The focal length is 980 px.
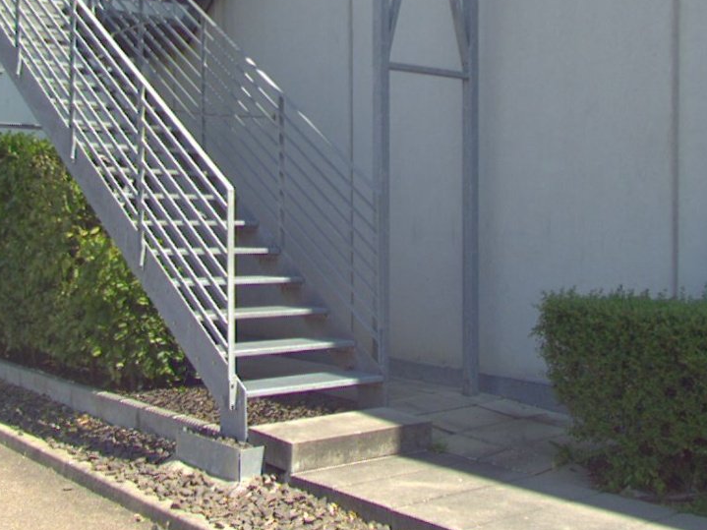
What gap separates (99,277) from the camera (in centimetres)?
650

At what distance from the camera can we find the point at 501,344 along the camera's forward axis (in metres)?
6.78

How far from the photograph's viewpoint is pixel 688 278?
5741mm

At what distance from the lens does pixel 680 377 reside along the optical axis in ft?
14.5

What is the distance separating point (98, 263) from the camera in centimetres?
649

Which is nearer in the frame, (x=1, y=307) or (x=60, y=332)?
(x=60, y=332)

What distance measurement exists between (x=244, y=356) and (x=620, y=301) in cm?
215

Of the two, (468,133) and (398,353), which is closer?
(468,133)

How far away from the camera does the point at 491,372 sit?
6856 mm

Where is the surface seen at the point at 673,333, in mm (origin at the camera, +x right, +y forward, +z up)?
(1392, 4440, -290)

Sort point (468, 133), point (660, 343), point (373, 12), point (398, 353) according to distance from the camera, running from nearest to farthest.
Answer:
point (660, 343)
point (373, 12)
point (468, 133)
point (398, 353)

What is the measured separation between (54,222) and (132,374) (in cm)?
119

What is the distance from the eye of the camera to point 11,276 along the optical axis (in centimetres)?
744

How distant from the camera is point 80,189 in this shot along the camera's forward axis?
6612 millimetres

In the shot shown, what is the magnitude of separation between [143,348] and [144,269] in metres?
0.96

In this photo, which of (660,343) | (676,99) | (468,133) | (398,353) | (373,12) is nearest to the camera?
(660,343)

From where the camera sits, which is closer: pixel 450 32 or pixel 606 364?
pixel 606 364

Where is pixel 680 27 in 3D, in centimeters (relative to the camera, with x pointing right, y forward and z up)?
(186, 572, 132)

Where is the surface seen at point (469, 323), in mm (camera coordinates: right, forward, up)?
(766, 6691, -382)

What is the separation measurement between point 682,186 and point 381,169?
8.15ft

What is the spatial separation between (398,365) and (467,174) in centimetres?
159

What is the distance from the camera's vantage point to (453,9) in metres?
6.57

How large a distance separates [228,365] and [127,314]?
1.62m
